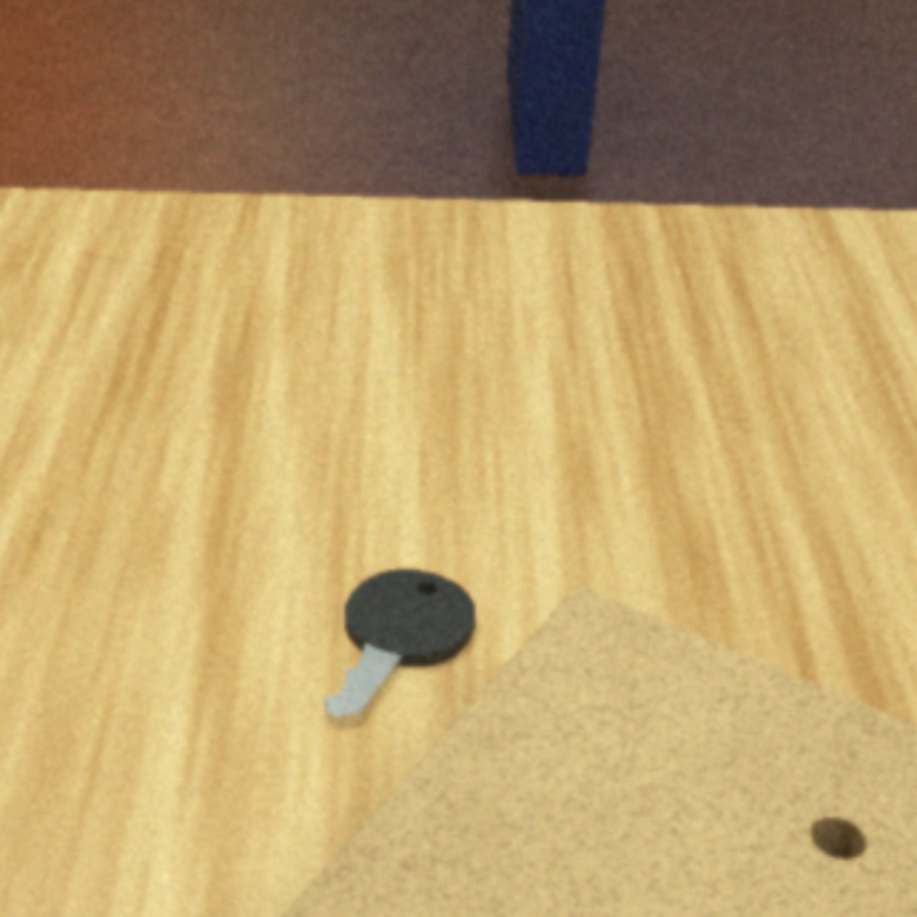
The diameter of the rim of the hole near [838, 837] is 0.8 cm.
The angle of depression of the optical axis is 35°.
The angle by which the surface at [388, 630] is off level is 0°.
